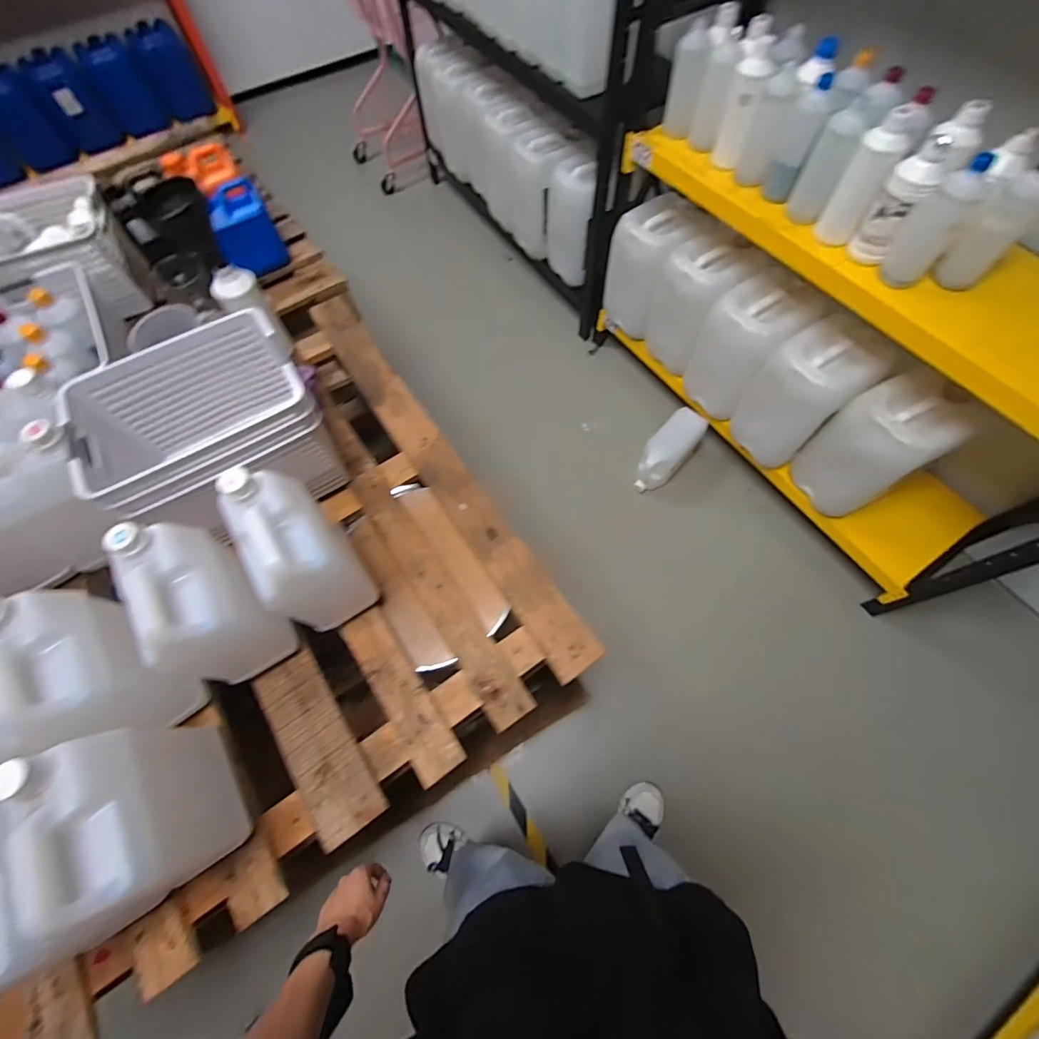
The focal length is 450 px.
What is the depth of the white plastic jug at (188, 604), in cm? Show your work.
Edges: (117, 524), (247, 680)
Actual span ≈ 31.9 cm
Apparent span = sqrt((247 - 117)^2 + (680 - 524)^2) = 203 px
Depth = focal length * actual span / apparent span = 450 * 31.9 / 203 = 70.7 cm
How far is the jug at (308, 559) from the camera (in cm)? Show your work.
Edges: (238, 466), (335, 629)
Actual span ≈ 31.6 cm
Apparent span = sqrt((335 - 238)^2 + (629 - 466)^2) = 190 px
Depth = focal length * actual span / apparent span = 450 * 31.6 / 190 = 74.8 cm
